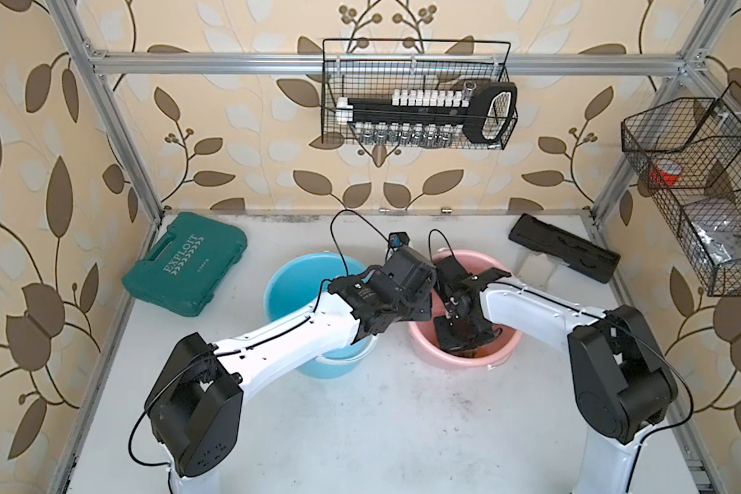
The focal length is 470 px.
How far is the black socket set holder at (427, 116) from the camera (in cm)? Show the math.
Physical size ≈ 10.4 cm
Endpoints: (427, 89), (427, 144)
Size in the image = 144 - 89 = 55 px
Distance = focal length · physical size / size in the image = 470 · 10.4 / 55 = 88.9 cm
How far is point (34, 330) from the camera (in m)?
0.81
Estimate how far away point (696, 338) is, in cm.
93.6
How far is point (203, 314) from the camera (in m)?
1.04
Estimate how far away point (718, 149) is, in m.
0.82
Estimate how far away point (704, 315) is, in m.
0.91
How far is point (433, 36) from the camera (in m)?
0.91
